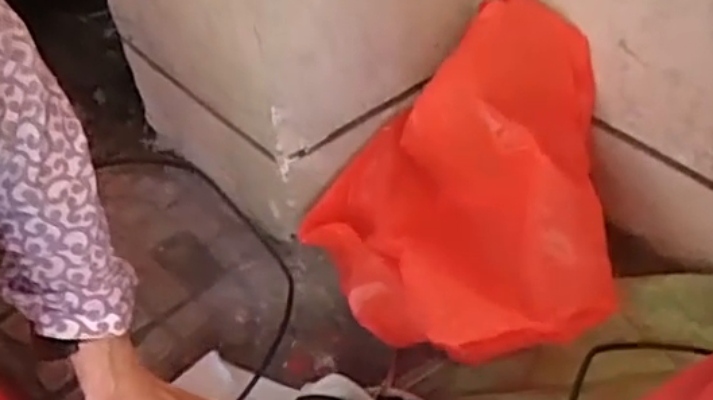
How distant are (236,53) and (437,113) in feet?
0.571

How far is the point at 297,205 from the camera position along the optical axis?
0.778 metres

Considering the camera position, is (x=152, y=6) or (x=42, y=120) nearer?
(x=42, y=120)

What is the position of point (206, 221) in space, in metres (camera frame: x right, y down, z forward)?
(-0.157, 0.023, 0.875)

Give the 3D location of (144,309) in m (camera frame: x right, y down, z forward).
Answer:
(-0.208, 0.108, 0.820)

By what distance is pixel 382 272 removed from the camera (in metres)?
0.689

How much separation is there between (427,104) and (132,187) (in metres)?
0.393

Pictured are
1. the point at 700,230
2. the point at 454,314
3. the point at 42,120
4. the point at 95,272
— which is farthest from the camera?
the point at 700,230

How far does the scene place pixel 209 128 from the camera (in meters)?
0.815

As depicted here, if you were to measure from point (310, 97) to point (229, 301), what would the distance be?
0.226 m

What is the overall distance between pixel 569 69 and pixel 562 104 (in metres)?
0.032

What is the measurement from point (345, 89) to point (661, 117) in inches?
10.89

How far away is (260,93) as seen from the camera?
2.263ft

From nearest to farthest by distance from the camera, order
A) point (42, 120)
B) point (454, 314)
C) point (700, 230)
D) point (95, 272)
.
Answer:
point (42, 120) → point (95, 272) → point (454, 314) → point (700, 230)

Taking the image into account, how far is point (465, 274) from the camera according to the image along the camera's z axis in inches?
24.46

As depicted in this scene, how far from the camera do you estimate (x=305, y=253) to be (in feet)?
2.689

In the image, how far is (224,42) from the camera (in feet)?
2.265

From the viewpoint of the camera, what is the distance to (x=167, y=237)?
0.867 meters

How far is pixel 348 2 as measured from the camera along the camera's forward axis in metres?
0.667

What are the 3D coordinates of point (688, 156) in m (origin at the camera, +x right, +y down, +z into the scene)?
(0.284, -0.037, 0.682)

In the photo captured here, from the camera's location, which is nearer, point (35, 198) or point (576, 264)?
point (35, 198)

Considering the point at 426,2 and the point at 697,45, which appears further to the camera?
the point at 426,2

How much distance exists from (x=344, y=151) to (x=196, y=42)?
0.167 metres
